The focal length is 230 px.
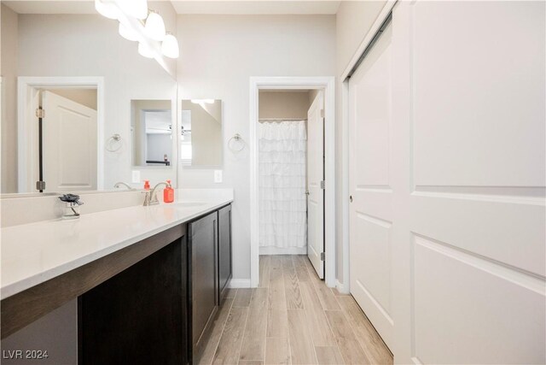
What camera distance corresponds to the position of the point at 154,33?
1761mm

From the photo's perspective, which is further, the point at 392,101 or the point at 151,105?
the point at 151,105

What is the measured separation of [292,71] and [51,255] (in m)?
2.24

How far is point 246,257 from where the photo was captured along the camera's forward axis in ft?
7.39

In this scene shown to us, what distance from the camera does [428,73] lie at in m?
0.95

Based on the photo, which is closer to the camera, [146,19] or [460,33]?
[460,33]

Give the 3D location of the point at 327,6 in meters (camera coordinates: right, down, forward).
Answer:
(0.50, -1.61, 2.15)

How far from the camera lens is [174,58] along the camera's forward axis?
6.97ft

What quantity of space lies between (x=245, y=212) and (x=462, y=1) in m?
1.94

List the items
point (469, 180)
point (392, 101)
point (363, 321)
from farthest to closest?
1. point (363, 321)
2. point (392, 101)
3. point (469, 180)

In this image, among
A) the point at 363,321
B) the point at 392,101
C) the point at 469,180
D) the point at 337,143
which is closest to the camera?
the point at 469,180

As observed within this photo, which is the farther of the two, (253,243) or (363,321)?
(253,243)

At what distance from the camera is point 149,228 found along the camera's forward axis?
782mm

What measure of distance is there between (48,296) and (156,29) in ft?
6.35

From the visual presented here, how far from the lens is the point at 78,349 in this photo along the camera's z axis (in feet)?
3.38

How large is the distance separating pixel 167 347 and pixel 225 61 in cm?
226

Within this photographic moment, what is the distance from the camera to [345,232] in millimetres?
2068

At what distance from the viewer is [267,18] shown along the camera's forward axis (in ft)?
7.39

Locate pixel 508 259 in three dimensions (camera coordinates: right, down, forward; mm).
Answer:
(645, 210, 640)

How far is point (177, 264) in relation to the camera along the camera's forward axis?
106 centimetres

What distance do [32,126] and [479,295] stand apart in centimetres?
166

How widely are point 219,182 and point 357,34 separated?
1.66m

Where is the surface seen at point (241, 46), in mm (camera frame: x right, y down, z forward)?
(-300, -1308, 2256)
